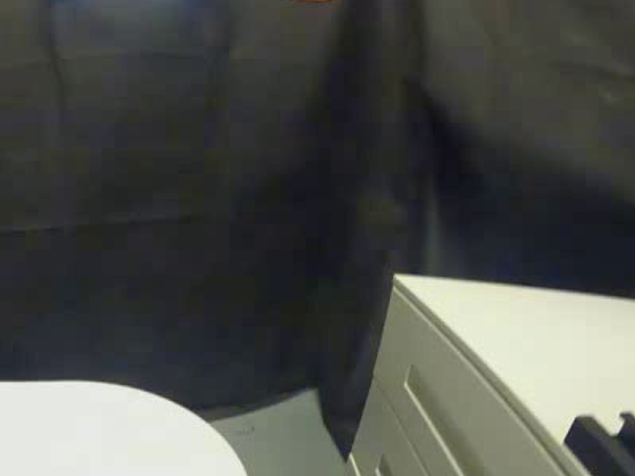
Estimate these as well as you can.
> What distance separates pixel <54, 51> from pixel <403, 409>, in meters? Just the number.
0.952
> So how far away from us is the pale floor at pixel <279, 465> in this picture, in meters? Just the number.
1.138
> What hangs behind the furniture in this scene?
A dark curtain or sheet
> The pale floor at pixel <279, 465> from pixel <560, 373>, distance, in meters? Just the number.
0.969
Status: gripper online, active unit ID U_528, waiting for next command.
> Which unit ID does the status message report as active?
U_528
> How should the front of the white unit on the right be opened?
Hook the recessed handle and pull the drawer straight out gently.
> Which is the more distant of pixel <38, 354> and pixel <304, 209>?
pixel <304, 209>
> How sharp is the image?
Rather soft and grainy
